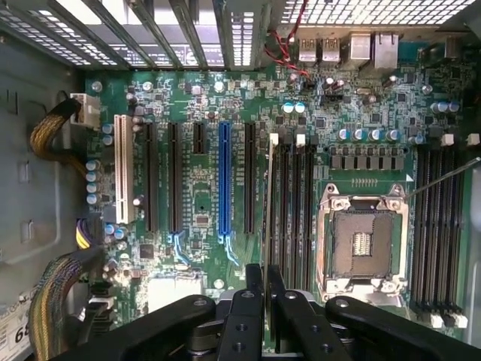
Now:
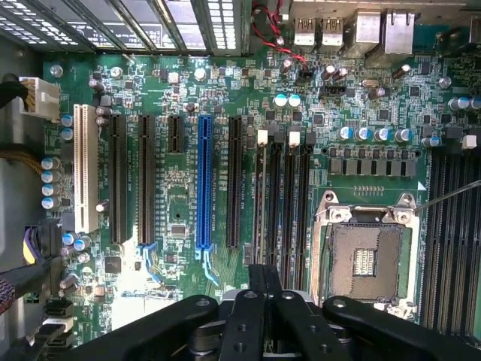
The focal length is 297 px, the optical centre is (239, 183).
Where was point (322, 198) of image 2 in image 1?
[325, 190]
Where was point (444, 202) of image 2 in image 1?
[429, 191]
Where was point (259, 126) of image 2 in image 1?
[270, 130]
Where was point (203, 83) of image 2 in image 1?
[221, 94]
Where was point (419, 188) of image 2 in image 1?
[407, 179]
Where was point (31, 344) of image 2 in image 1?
[81, 318]
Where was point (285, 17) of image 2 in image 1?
[292, 40]
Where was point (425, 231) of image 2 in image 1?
[413, 216]
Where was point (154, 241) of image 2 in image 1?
[182, 230]
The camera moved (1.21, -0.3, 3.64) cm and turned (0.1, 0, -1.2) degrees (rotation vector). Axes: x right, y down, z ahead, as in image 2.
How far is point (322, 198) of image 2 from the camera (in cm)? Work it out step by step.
Same point in image 1: (325, 190)
Lens distortion: small
With the camera's turn undone = (325, 190) rotated by (-0.1, 0, 1.2) degrees = (325, 192)
Parallax in y = 192 - 198 = -6 px, too small to triangulate
Depth: about 21.0 cm
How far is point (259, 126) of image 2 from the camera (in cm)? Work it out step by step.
Same point in image 1: (270, 130)
Lens distortion: small
With the camera's turn undone = (270, 130) rotated by (-0.1, 0, 1.2) degrees = (271, 131)
Parallax in x = 271 - 259 = 12 px
Pixels from centre = 271 - 239 = 32 px
Depth = (focal length * move right - pixels from centre * move ahead) / parallax = (297 * 1.21 - 32 * 3.64) / 12 = (359.37 - 116.48) / 12 = 242.89 / 12 = 20.2 cm
